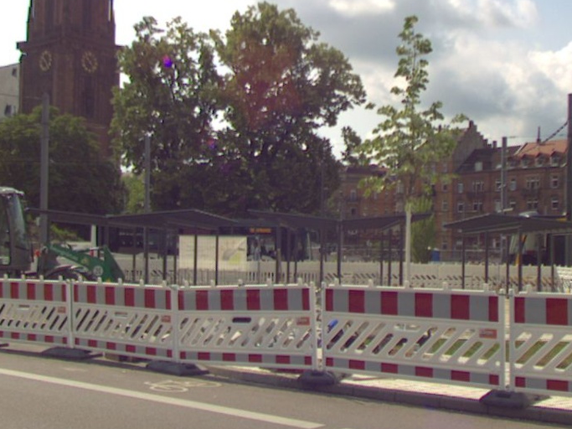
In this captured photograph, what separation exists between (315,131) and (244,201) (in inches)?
336

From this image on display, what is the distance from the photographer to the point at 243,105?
63.2 meters

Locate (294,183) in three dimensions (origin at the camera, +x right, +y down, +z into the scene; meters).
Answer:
(0.55, -2.26, 62.22)

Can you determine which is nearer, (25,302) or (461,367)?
(461,367)

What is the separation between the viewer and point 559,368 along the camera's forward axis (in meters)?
12.4

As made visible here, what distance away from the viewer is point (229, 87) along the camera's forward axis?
215ft

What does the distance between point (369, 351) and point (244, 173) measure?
61.0 meters

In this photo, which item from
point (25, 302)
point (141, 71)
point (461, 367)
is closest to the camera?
point (461, 367)

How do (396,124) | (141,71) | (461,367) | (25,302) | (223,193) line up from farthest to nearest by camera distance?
1. (141,71)
2. (223,193)
3. (396,124)
4. (25,302)
5. (461,367)

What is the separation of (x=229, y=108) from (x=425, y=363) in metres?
53.1

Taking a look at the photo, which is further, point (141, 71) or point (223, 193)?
point (141, 71)

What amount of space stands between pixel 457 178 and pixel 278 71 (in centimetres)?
4748

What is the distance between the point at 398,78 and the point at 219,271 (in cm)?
1563

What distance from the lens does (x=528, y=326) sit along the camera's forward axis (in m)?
8.31

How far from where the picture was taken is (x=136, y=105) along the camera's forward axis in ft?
217

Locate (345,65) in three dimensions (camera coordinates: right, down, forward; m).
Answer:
(4.47, -10.97, 63.77)

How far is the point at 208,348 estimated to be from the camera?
1267cm

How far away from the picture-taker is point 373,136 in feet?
52.1

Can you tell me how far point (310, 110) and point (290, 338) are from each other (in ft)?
190

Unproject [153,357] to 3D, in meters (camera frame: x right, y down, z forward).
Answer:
(-1.74, 1.82, 10.85)

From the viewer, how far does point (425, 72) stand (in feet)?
52.1

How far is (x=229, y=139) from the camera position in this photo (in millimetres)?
61576

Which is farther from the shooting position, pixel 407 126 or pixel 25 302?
pixel 407 126
